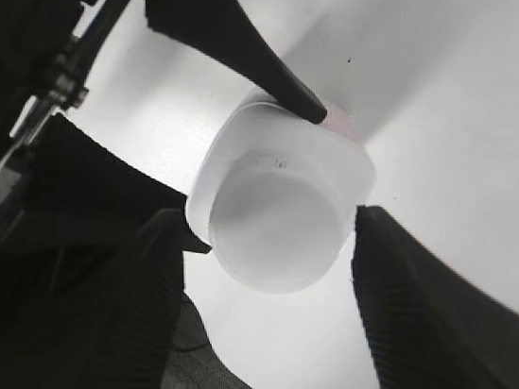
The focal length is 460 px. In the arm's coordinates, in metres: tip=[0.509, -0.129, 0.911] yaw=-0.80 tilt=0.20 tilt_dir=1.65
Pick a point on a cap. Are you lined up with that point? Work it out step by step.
Cap: at (276, 229)
Where the gripper would land: (274, 224)
Error right in the image: about 0.001 m
Error up in the image: about -0.001 m
Image right, in the arm's axes = (cos(yaw), sin(yaw)) = (cos(-0.80), sin(-0.80)) = (0.697, -0.717)
Image up, in the arm's axes = (-sin(yaw), cos(yaw)) = (0.717, 0.697)
Move = error right * image right + error up * image up = 0.001 * (0.697, -0.717) + (-0.001) * (0.717, 0.697) = (0.000, -0.001) m
Target = tip + move = (0.509, -0.129) + (0.000, -0.001) = (0.509, -0.130) m
Distance to move = sqrt(0.000^2 + (-0.001)^2) = 0.001 m
Lined up (within 0.02 m)? 0.001 < 0.02, so yes
